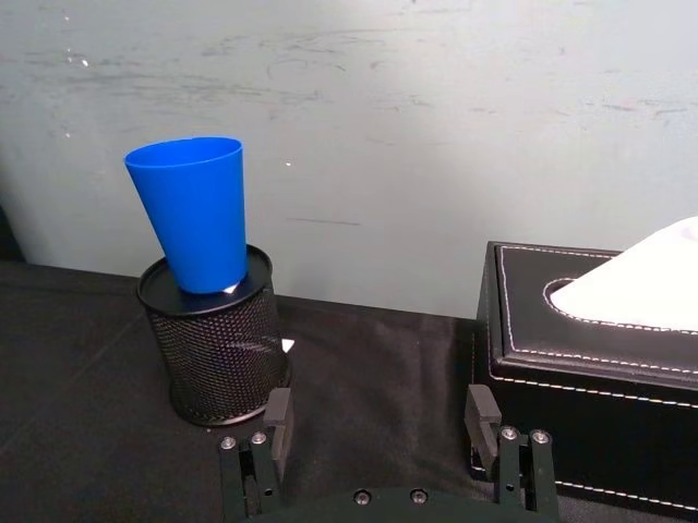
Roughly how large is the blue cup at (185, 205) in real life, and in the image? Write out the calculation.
Real size ≈ 9.4 cm
Edge pixels: (183, 138), (188, 292)
Size in pixels = sqrt((188 - 183)^2 + (292 - 138)^2) = 154 px
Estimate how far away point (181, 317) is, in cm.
23.8
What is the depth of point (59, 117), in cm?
71.2
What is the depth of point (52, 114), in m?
0.714
